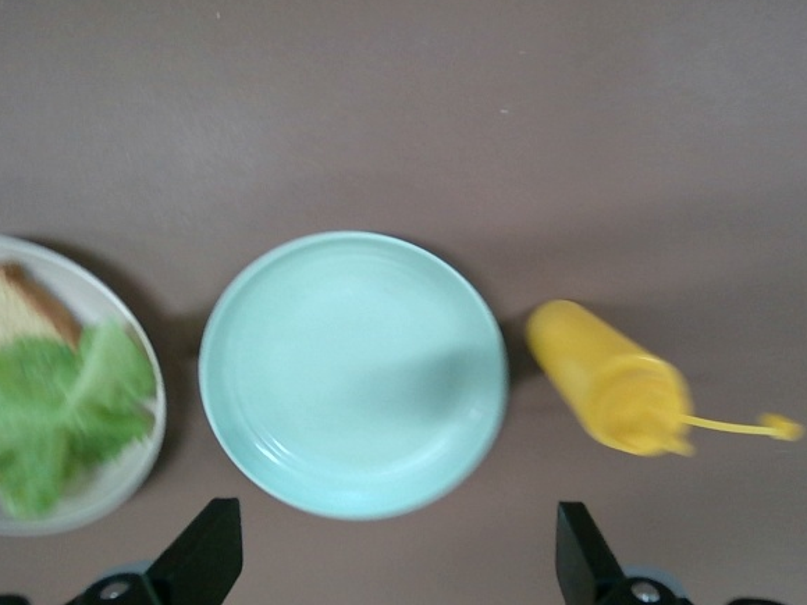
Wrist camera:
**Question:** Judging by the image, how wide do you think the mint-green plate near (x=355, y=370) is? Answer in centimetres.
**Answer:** 19.9 cm

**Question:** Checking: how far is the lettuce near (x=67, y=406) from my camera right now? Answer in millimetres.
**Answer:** The lettuce near (x=67, y=406) sits about 327 mm away.

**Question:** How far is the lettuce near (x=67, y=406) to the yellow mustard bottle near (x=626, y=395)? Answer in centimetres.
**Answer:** Looks like 32.4 cm.

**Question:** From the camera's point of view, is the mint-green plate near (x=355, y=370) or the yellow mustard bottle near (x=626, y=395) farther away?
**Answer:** Looks like the mint-green plate.

